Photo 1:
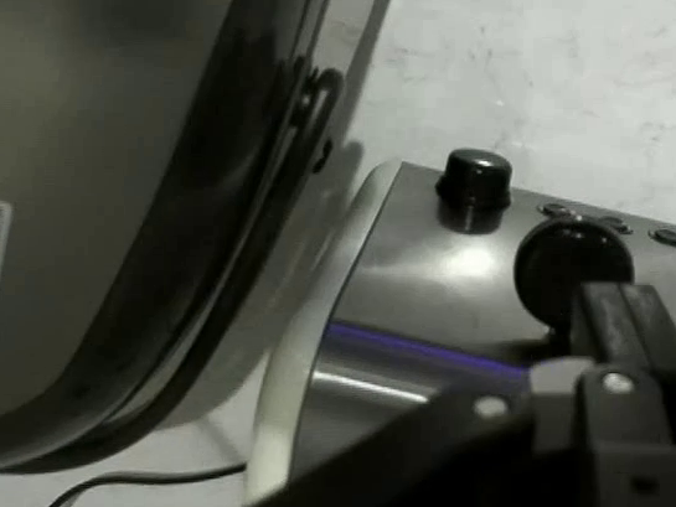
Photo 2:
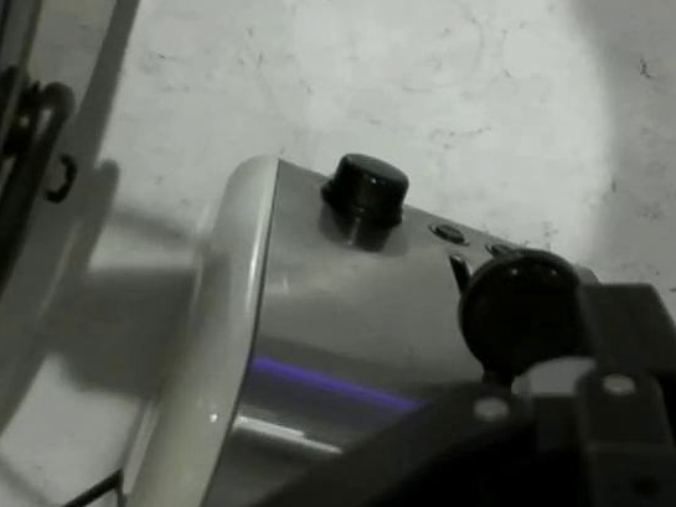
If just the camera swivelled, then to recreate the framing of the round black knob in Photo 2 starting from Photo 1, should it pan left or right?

Right.

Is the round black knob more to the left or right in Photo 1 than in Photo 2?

Right.

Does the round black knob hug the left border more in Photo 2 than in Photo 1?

Yes.

